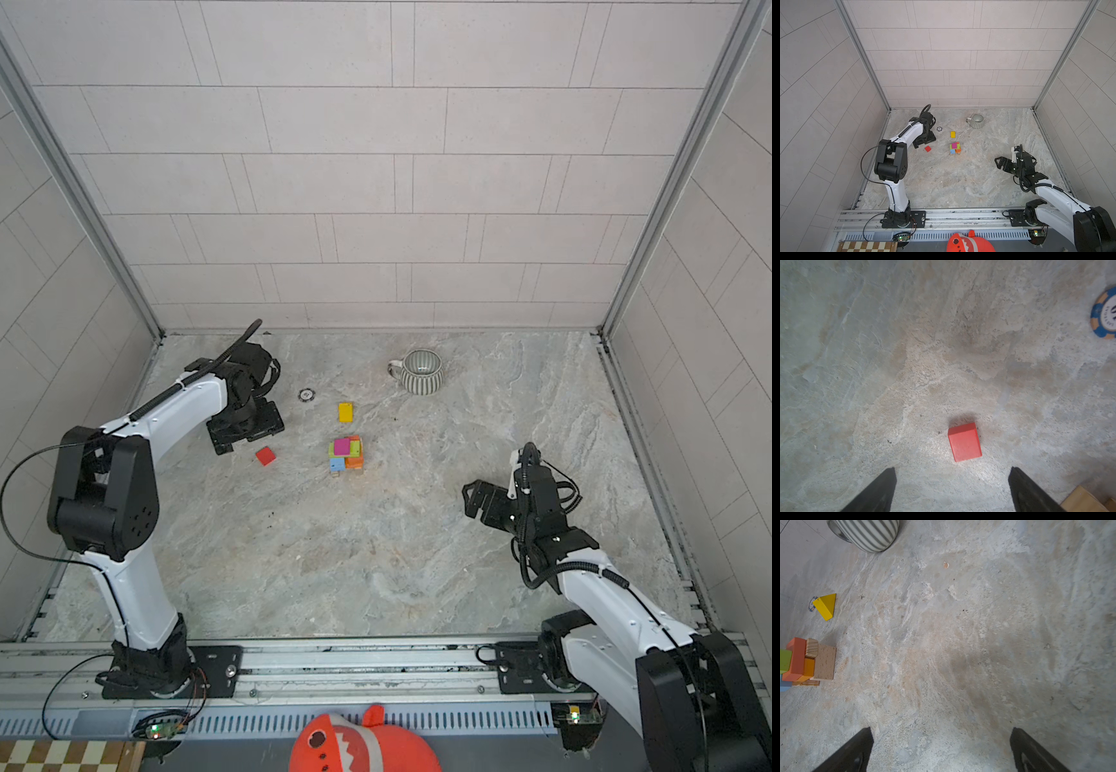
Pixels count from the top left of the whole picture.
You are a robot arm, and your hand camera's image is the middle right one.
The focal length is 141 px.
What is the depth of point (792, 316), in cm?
13.5
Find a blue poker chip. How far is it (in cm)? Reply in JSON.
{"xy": [1115, 311], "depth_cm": 12.4}
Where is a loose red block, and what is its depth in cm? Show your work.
Position in the image: (965, 442)
Edge pixels: (950, 445), (978, 439)
Size in pixels = √((978 - 950)² + (445 - 439)²) = 29 px
Actual size ≈ 2.9 cm
Distance from the camera = focal length × actual size / size in pixels = 141 × 2.9 / 29 = 14.1 cm
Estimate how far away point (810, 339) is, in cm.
13.9
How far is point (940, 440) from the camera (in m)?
0.159
